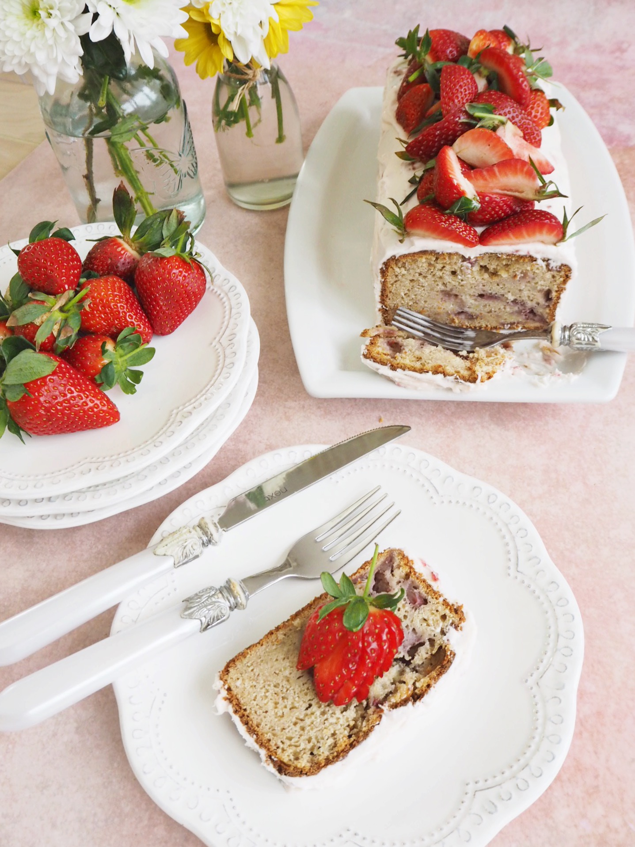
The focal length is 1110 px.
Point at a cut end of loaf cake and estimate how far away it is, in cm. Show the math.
Location: (293, 693)
Edges: (244, 736), (454, 604)
Size in the image = √((454 - 244)² + (736 - 604)²) = 248 px
Actual size ≈ 10.9 cm
Distance from the camera = focal length × actual size / size in the image = 1110 × 10.9 / 248 = 48.8 cm
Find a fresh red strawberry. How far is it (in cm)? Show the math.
Location: (351, 639)
Edges: (327, 701), (378, 547)
Size in the image = √((378 - 327)² + (701 - 547)²) = 162 px
Actual size ≈ 7.0 cm
Distance from the camera = focal length × actual size / size in the image = 1110 × 7.0 / 162 = 48.0 cm
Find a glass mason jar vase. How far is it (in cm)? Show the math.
Location: (124, 142)
Edges: (60, 81), (202, 221)
Size in the image = √((202 - 60)² + (221 - 81)²) = 199 px
Actual size ≈ 11.3 cm
Distance from the camera = focal length × actual size / size in the image = 1110 × 11.3 / 199 = 63.0 cm
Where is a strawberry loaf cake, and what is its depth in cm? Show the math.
Location: (465, 202)
Edges: (450, 385), (478, 31)
Size in the image = √((478 - 450)² + (385 - 31)²) = 355 px
Actual size ≈ 20.4 cm
Distance from the camera = focal length × actual size / size in the image = 1110 × 20.4 / 355 = 63.8 cm
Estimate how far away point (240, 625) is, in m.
0.51
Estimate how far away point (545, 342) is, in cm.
62.2
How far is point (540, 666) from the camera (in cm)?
49.1
